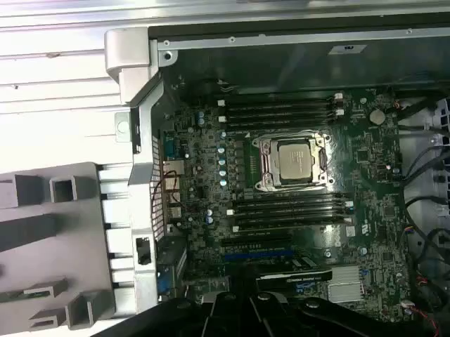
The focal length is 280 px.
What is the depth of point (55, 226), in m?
0.361
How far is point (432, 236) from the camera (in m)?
0.358
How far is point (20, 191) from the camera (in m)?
0.328
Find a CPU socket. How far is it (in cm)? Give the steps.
Location: (294, 159)
Edge pixels: (261, 163), (327, 158)
Size in the image = √((327 − 261)² + (163 − 158)²) = 66 px
Physical size ≈ 8.5 cm
Distance from the camera = focal length × physical size / size in the image = 280 × 8.5 / 66 = 36.1 cm
